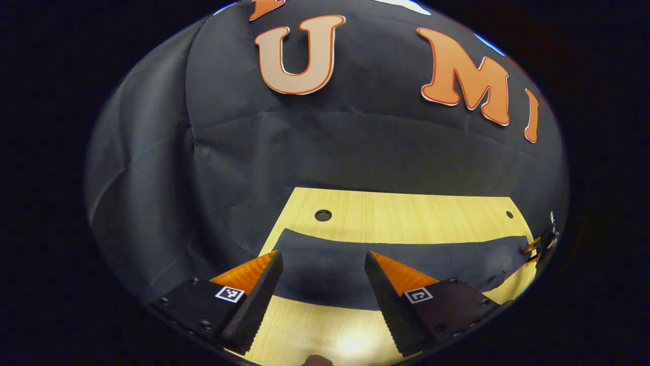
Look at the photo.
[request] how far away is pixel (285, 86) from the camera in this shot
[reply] approx. 25.4 centimetres
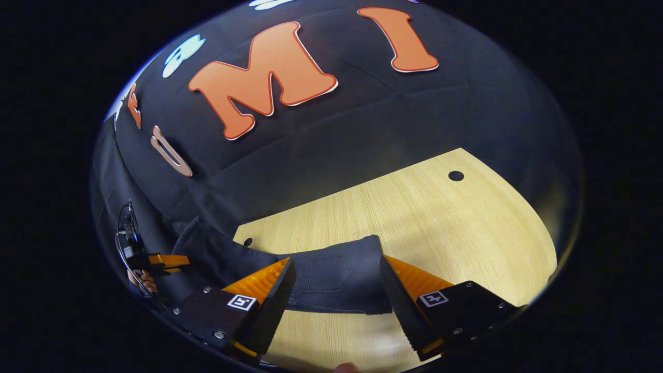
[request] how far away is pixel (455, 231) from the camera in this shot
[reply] approx. 31.3 centimetres
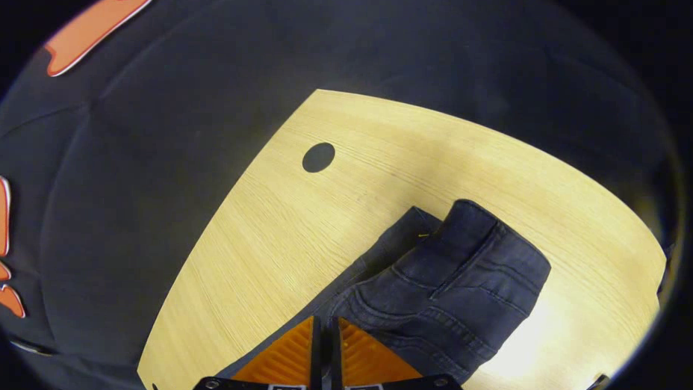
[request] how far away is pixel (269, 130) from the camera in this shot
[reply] approx. 41.2 centimetres
